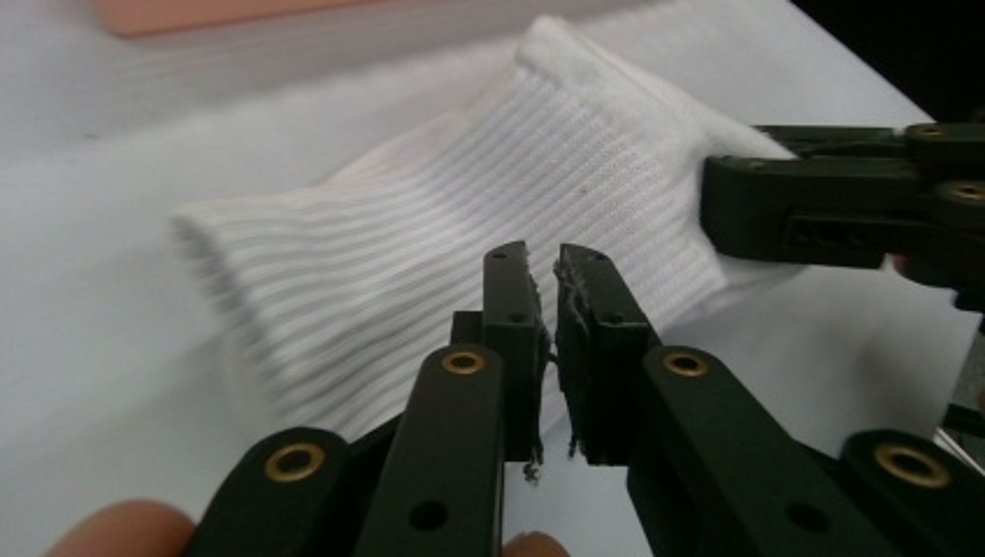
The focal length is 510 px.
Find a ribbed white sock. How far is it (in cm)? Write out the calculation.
Location: (340, 261)
Endpoints: (222, 310), (740, 124)
Span in pixels = sqrt((740 - 222)**2 + (310 - 124)**2) = 550 px
Real span ~ 11.2 cm
Depth = focal length * real span / span in pixels = 510 * 11.2 / 550 = 10.4 cm
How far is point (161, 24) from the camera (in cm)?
15.0
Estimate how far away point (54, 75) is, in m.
0.138
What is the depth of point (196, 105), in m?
0.147
